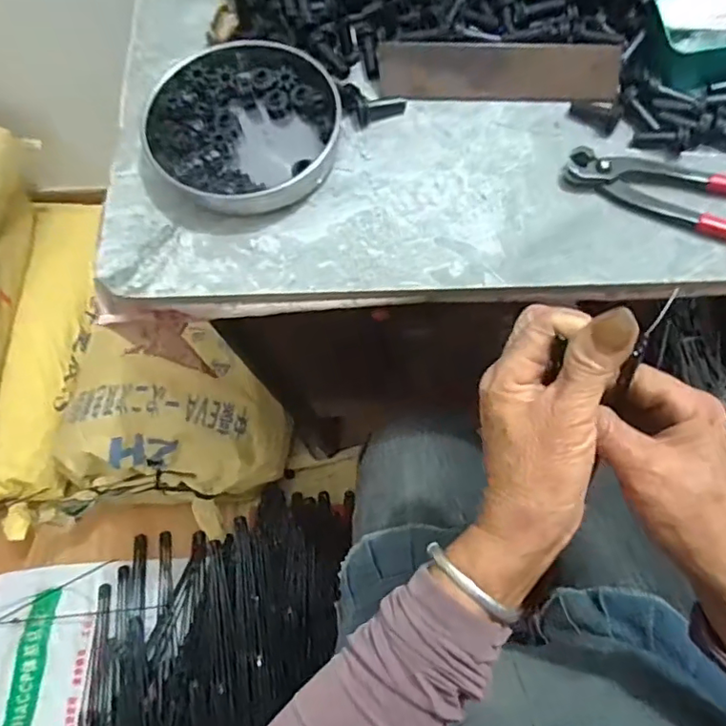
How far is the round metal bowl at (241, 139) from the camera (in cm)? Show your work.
Opposite edges: (142, 127), (340, 127)
Actual span ≈ 14.8 cm
Span in pixels = 340 − 142 = 198 px
Focal length ≈ 560 px
Depth = focal length × actual span / span in pixels = 560 × 14.8 / 198 = 41.9 cm
